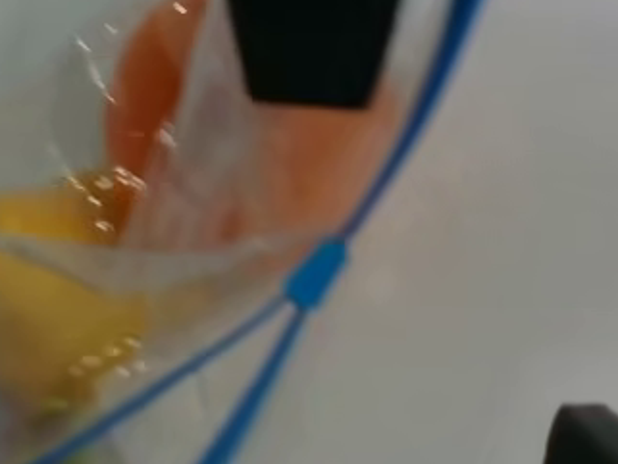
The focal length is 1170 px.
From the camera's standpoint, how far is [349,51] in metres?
0.193

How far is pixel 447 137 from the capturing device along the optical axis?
35.0 centimetres

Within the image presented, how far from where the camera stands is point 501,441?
326 millimetres

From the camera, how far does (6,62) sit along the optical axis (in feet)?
1.359

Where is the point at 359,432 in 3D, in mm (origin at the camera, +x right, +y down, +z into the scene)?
(14, 58, 344)

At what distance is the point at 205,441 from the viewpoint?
14.32 inches

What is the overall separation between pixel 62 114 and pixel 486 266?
160mm

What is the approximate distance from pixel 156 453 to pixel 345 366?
69mm

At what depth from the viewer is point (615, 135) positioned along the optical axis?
32.9 centimetres

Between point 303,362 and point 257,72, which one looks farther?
point 303,362

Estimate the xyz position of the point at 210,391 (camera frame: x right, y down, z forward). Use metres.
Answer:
(-0.031, 0.050, 0.366)

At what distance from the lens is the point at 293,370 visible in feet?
1.170

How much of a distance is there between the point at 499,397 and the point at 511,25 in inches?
4.22

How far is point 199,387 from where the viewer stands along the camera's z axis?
36.9 centimetres

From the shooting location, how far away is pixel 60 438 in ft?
1.210

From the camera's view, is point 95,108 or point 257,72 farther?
point 95,108

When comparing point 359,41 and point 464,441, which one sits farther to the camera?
point 464,441

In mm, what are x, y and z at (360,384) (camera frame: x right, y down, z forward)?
(15, 44, 347)

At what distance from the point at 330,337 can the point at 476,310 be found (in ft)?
0.148

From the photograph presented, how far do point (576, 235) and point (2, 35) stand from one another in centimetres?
21.6
